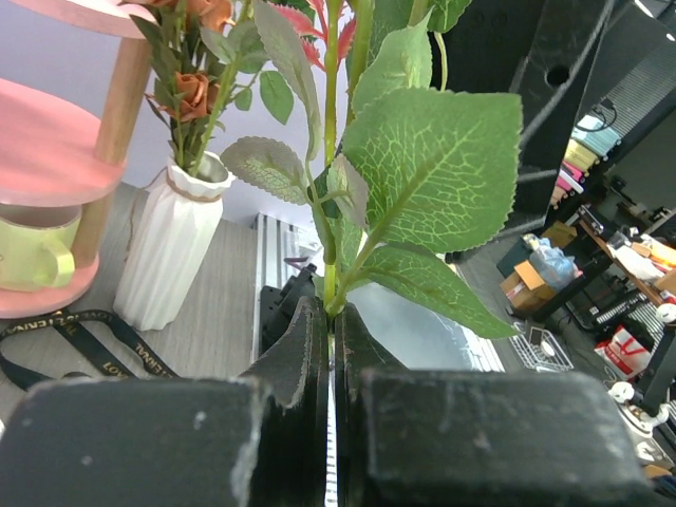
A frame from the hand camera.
Q: If this photo were rotated 180 degrees, which side would the vase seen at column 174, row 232 be on, left or right?
A: right
Q: If this photo were flipped vertically, which side would the vase be on, left or right?
A: left
